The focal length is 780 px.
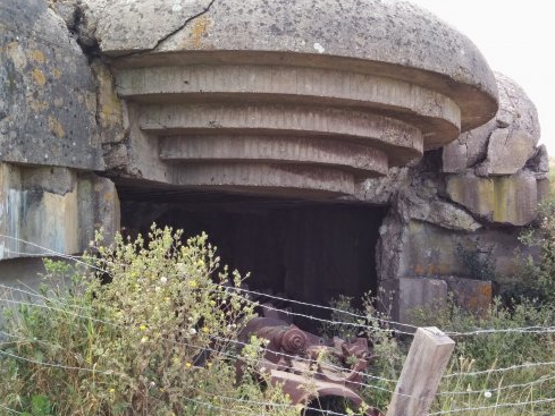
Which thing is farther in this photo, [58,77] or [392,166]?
[392,166]

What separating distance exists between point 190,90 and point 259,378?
137 centimetres

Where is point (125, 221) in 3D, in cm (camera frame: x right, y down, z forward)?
(-116, 10, 594)

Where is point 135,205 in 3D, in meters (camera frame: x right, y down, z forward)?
(-1.07, -0.02, 5.90)

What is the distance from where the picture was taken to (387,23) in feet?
12.1

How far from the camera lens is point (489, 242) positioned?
5.98 metres

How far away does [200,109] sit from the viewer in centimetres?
387

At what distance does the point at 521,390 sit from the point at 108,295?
2378 mm

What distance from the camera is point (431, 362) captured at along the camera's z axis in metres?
2.35

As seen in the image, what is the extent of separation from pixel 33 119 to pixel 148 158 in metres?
0.85

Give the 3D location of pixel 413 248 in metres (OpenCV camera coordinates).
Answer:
(1.01, 0.30, 5.84)

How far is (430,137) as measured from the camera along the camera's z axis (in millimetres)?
4792

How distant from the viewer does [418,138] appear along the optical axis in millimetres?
4468

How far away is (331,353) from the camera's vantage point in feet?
13.2

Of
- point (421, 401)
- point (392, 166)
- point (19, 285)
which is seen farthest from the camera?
point (392, 166)

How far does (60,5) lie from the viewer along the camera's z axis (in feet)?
12.2

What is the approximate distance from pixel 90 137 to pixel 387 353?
185cm

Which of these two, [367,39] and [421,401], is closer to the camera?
[421,401]

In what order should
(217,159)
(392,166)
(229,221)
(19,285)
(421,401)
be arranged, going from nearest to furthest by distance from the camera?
1. (421,401)
2. (19,285)
3. (217,159)
4. (392,166)
5. (229,221)

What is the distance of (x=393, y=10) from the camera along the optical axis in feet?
12.4

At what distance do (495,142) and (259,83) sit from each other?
2855 mm

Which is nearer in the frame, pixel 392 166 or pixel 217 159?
pixel 217 159

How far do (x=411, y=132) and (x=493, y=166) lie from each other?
1.76 meters
